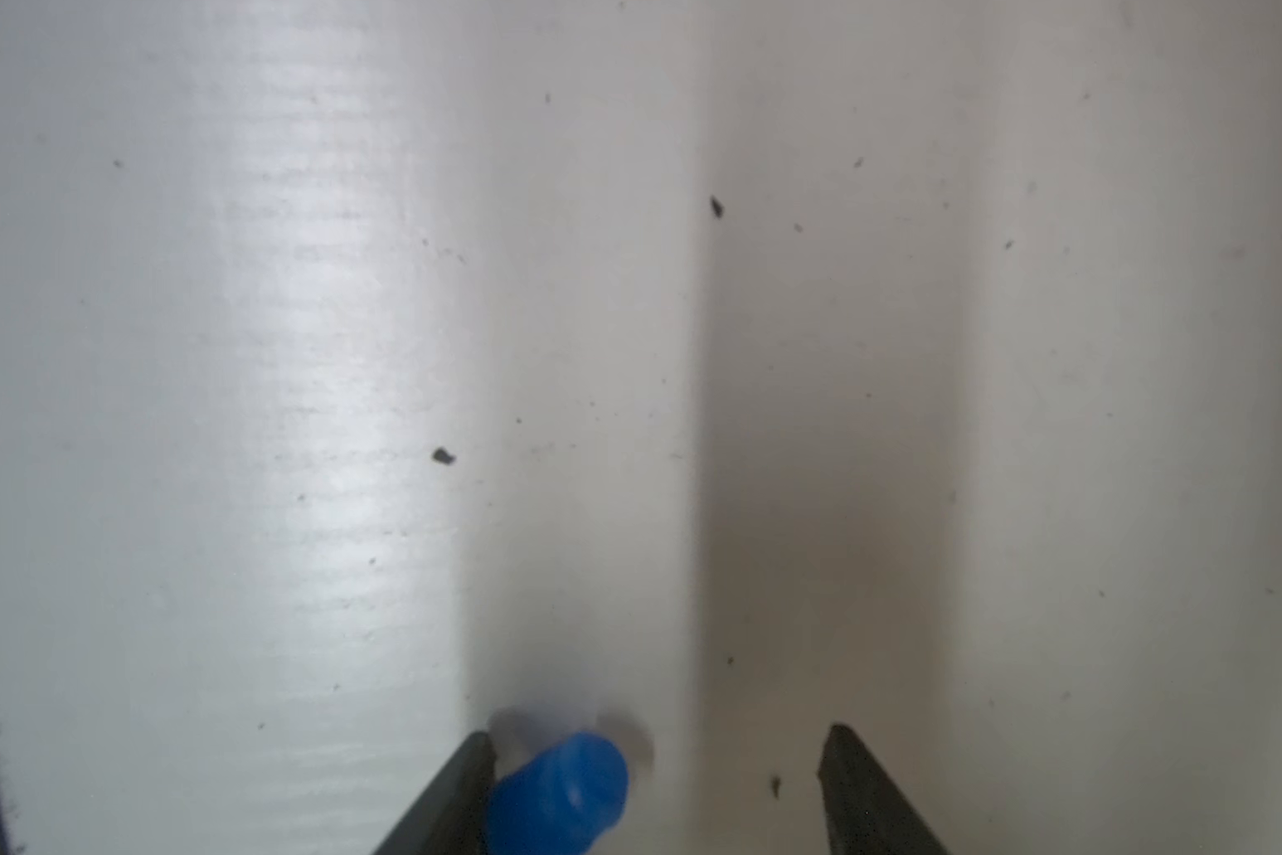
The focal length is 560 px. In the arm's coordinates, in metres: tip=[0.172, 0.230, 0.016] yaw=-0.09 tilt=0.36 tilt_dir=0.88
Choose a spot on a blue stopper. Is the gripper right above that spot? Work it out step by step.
Blue stopper: pixel (560, 802)
Spot straight below the gripper: (637, 719)
Gap right in the picture ≈ -0.016 m
Gap up in the picture ≈ 0.000 m
Picture right, in the arm's axes = (cos(yaw), sin(yaw)) = (cos(-0.09), sin(-0.09)) = (0.996, -0.090)
Picture up, in the arm's axes = (-sin(yaw), cos(yaw)) = (0.090, 0.996)
Move = gap right × picture right + gap up × picture up = -0.016 × (0.996, -0.090) + 0.000 × (0.090, 0.996) = (-0.016, 0.001) m
New position = tip + move = (0.172, 0.230) + (-0.016, 0.001) = (0.156, 0.231) m
Length of the move = √((-0.016)² + 0.001²) = 0.016 m
Lined up (within 0.02 m)? 0.016 < 0.02, so yes
